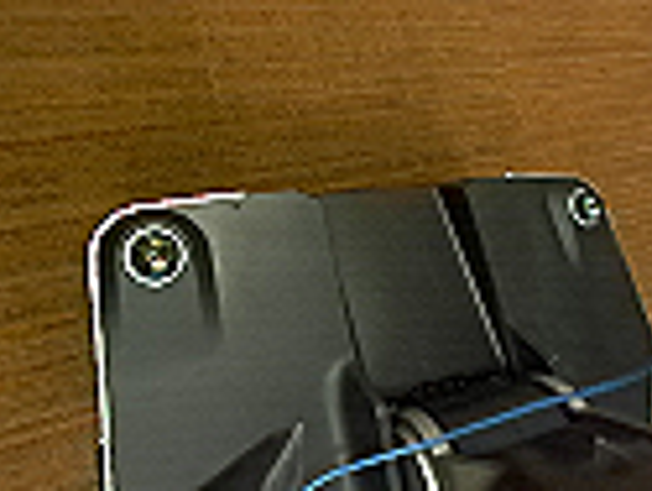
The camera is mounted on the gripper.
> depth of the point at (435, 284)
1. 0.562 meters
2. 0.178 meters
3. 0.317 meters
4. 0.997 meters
1. 0.562 meters
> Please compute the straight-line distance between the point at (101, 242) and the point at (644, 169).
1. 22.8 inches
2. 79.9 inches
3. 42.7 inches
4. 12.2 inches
3. 42.7 inches
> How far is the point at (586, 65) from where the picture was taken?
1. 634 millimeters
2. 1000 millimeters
2. 1000 millimeters
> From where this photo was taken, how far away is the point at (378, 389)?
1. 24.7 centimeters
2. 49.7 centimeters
2. 49.7 centimeters
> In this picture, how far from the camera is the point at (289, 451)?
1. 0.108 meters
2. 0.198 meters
1. 0.108 meters
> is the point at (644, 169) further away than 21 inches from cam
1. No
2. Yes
2. Yes
